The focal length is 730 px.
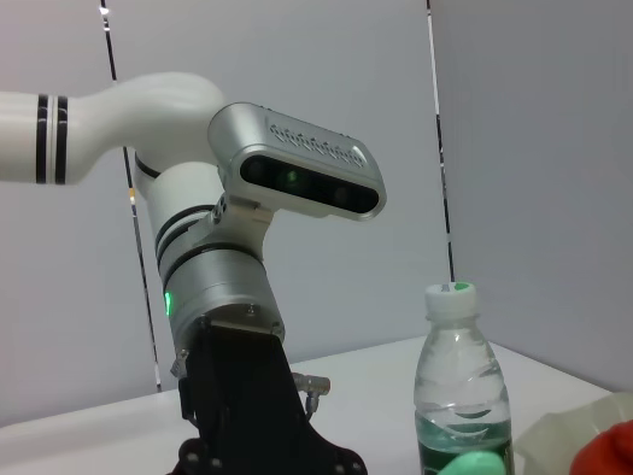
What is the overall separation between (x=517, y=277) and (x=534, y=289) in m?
0.032

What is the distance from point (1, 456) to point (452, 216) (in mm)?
602

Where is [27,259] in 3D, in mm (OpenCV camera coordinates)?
(-330, 25, 849)

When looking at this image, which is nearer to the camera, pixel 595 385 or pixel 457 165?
pixel 595 385

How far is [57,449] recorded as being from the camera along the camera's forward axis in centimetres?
74.4

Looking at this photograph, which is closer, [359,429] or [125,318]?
[359,429]

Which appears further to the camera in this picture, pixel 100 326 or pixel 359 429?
pixel 100 326

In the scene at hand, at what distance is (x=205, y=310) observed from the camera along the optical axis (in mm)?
435

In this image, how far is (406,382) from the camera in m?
0.820

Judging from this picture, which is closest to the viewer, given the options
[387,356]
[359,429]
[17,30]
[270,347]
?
[270,347]

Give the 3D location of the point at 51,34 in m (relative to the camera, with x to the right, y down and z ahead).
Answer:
(-0.294, -0.226, 0.825)

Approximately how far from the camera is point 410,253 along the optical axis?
0.984 m

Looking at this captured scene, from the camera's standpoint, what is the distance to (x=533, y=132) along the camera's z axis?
2.583 ft

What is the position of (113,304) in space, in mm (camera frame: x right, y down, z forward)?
(-242, 80, 885)

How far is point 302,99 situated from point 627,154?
409 millimetres

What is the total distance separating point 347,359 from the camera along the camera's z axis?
0.926 metres

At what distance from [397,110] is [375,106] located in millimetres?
31

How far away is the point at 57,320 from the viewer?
868 mm

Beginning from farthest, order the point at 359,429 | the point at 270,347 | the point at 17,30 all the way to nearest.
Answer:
the point at 17,30, the point at 359,429, the point at 270,347

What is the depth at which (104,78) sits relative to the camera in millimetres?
850

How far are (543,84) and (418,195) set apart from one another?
0.859 ft

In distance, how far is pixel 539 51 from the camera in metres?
0.759

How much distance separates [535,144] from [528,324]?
21.4 cm
